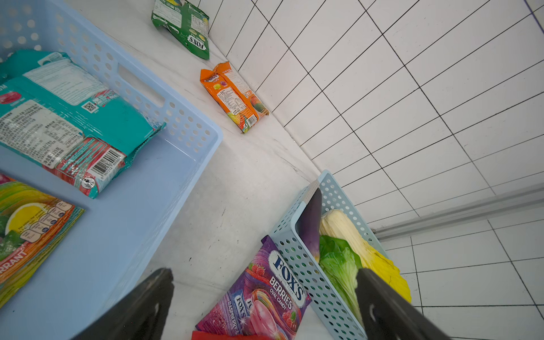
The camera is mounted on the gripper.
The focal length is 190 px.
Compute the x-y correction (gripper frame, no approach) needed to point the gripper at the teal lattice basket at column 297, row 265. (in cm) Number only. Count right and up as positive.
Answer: (5.6, -19.7)
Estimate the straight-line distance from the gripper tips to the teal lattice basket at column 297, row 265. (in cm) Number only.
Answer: 26.3
